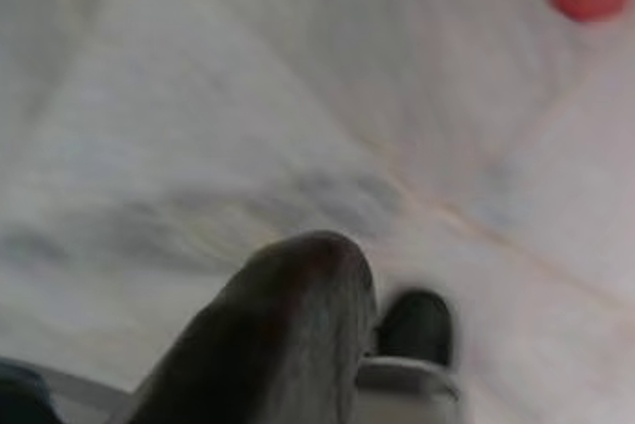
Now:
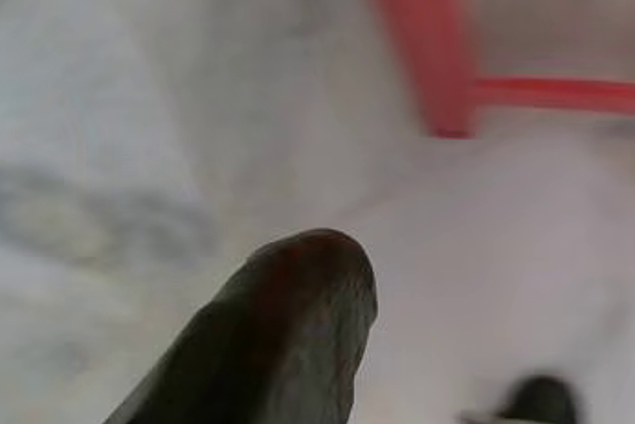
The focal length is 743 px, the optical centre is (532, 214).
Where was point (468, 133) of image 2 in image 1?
[620, 6]
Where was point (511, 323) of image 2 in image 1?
out of view
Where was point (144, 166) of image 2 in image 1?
[293, 149]
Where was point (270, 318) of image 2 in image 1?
on the gripper
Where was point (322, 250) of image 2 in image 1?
on the gripper
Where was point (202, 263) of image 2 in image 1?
[389, 226]
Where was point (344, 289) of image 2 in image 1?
on the gripper
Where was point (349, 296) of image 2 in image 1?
on the gripper
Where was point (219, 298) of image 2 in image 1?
on the gripper
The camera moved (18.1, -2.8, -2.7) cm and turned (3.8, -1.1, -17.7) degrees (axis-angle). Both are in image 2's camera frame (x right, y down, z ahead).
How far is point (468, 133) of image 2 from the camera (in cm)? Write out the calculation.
In image 1: (620, 6)
Lens distortion: small
Without the rotation = (620, 6) rotated by (-3.8, 1.1, 17.7) degrees = (684, 95)
Parallax in x = 684 - 468 = 216 px
Pixels from centre = 684 - 532 = 152 px
Depth = (focal length * move right - pixels from centre * move ahead) / parallax = (743 * 18.1 - 152 * (-2.7)) / 216 = (13448.3 - (-410.4)) / 216 = 13858.7 / 216 = 64.2 cm
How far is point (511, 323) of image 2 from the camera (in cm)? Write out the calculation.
In image 1: out of view, so can't triangulate
Estimated depth: about 64.8 cm
